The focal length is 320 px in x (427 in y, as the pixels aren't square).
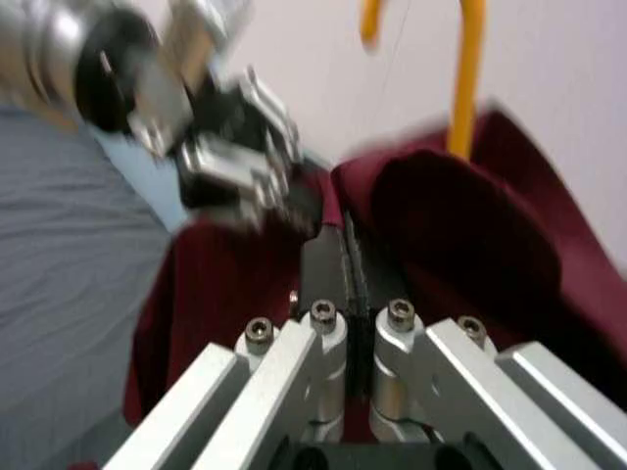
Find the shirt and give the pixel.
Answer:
[460, 225]

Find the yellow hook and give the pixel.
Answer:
[469, 79]

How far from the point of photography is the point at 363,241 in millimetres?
124

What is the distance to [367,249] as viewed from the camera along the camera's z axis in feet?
0.396
